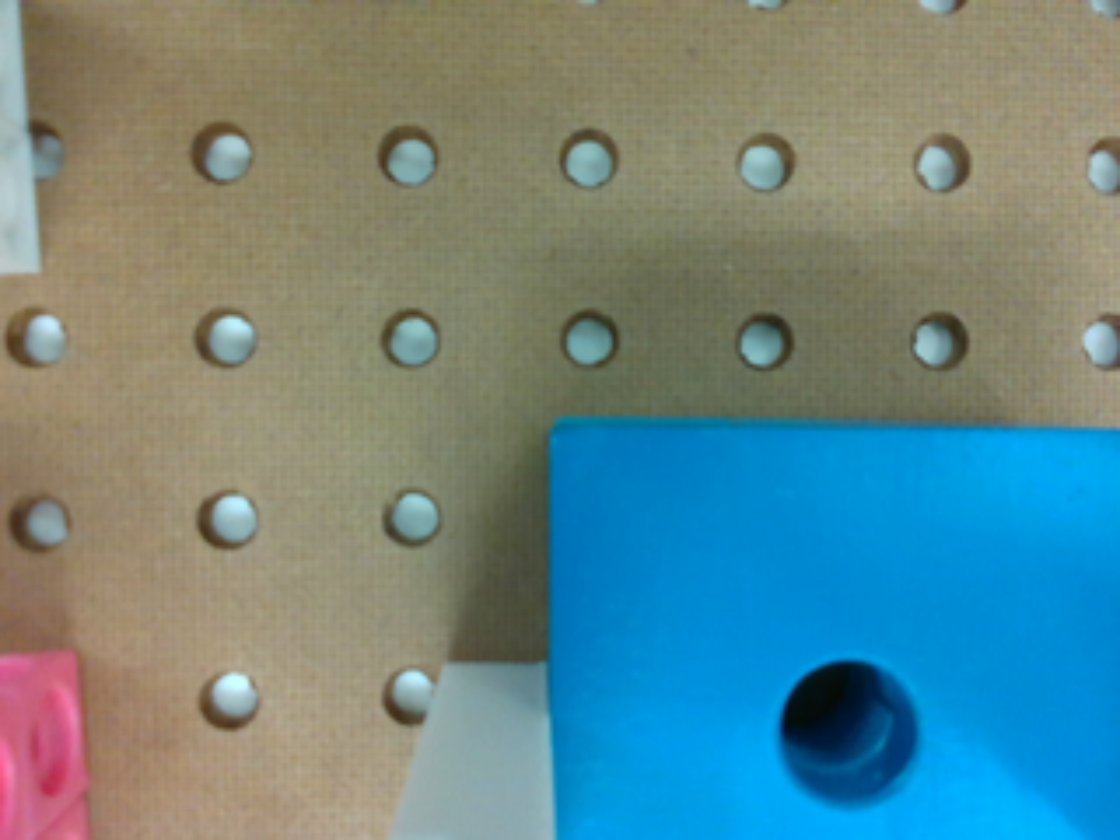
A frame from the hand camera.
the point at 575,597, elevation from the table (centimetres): 2.9
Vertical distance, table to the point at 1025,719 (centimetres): 3.0
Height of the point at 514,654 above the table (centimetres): 0.0
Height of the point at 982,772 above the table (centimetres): 3.0
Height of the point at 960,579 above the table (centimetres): 3.0
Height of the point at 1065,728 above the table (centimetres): 3.0
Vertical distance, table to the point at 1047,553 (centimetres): 3.0
